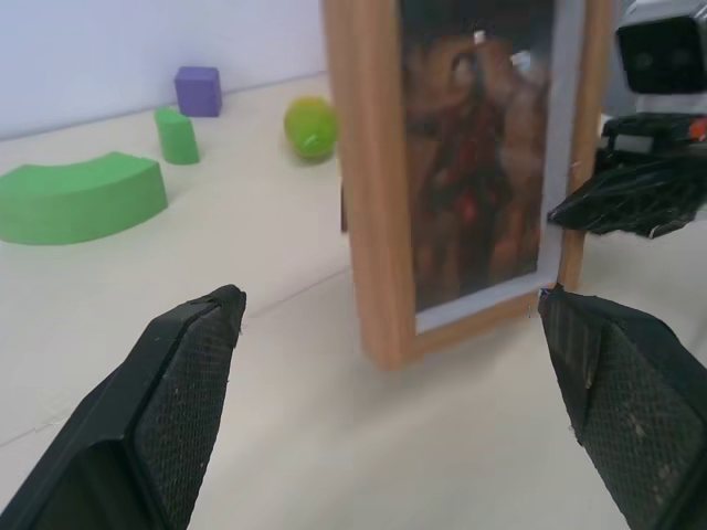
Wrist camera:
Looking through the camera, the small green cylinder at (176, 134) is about 0.491 meters away.
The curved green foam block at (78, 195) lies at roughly 0.367 meters from the camera.
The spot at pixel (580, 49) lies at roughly 0.190 meters from the camera.
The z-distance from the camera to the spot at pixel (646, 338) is 0.070 meters.
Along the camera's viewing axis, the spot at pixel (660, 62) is 0.227 meters out.
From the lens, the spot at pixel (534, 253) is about 0.217 meters away.
